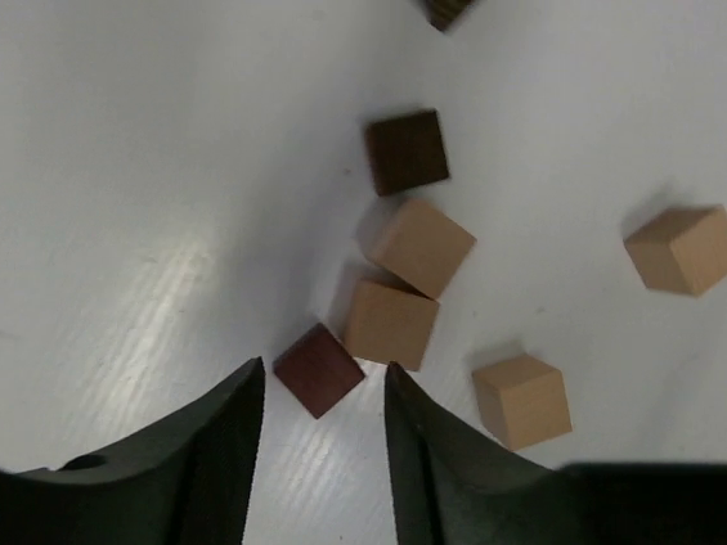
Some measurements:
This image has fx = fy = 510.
Operator: Printed on a clear overhead transparency and flipped over, which side of the dark notched block at pixel (315,369) would the tan cube at pixel (687,250) show up on, right or left?
Robot: left
Operator: On a mirror-reversed display of this view, which side of the dark notched block at pixel (315,369) would the tan cube at pixel (687,250) show up on, left or right?
Robot: left
